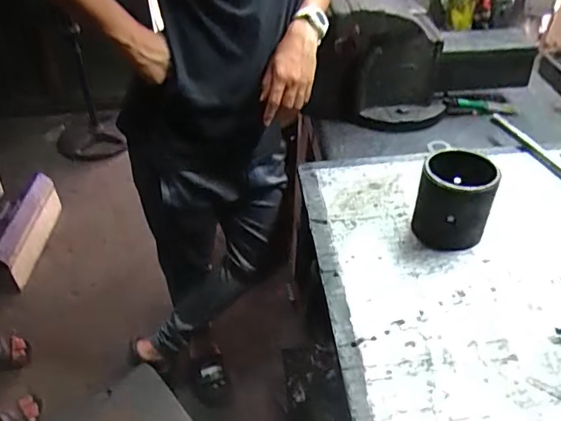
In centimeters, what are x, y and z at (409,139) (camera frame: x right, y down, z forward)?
(29.2, -16.1, 117.3)

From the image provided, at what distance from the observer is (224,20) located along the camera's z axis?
911 millimetres

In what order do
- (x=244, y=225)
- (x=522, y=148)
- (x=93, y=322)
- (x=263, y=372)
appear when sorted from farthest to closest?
(x=93, y=322), (x=263, y=372), (x=244, y=225), (x=522, y=148)

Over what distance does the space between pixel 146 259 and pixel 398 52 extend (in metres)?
1.47

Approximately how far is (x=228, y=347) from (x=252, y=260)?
20.34 inches

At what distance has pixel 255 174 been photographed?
114.3 centimetres

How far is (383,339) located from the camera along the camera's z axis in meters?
0.71

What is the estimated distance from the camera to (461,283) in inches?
31.11

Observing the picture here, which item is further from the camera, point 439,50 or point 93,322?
point 93,322

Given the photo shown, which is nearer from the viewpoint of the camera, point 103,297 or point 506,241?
point 506,241

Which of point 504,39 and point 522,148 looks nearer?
point 522,148

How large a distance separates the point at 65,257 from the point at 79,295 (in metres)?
0.17

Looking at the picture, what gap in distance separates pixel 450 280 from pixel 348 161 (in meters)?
0.36

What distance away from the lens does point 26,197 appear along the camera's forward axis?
189.2 centimetres

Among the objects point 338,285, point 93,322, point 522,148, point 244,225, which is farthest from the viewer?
point 93,322

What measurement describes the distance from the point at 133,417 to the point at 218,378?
23.02 inches

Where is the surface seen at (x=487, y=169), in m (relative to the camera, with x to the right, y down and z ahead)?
(0.342, -0.068, 0.868)

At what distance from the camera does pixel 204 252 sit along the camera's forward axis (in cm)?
129.7

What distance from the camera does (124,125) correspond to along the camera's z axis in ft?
3.54

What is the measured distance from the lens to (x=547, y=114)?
1273 mm

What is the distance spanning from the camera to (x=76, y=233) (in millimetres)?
2110

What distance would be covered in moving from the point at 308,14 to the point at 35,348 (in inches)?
61.50

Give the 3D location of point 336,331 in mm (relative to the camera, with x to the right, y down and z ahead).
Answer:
(78, 170, 720)
